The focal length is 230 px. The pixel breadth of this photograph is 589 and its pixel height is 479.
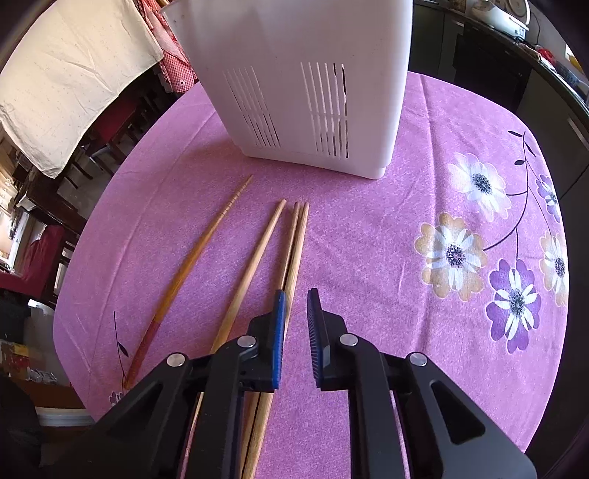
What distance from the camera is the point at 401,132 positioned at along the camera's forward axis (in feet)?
0.601

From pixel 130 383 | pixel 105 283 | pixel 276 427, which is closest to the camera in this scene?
pixel 276 427

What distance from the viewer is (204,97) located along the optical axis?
28.9cm

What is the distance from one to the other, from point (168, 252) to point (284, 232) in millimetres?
105

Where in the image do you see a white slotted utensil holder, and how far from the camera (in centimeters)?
(306,74), 9.8 centimeters

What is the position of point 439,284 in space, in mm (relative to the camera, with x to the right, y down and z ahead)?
(98, 27, 126)

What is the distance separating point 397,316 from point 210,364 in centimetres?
11.0

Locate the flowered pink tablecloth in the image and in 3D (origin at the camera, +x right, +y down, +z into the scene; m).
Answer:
(368, 228), at (0.053, -0.010, 0.152)

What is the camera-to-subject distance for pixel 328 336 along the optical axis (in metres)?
0.085

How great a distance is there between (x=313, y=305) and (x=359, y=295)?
0.045m

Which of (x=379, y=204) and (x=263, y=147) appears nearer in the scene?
(x=379, y=204)

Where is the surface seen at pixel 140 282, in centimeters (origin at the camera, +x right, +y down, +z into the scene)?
(-14.0, 3.6, 17.3)

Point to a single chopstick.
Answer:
[254, 258]

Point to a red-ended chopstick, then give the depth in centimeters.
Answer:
[191,258], 16.8 centimeters

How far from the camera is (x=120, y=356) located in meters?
0.147

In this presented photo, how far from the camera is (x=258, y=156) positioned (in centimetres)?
19.5

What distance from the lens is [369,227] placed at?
0.152m

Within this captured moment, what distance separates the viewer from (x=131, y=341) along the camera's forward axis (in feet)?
0.495

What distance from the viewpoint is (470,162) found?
0.157m

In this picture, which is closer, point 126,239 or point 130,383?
point 130,383

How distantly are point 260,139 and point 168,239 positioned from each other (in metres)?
0.118
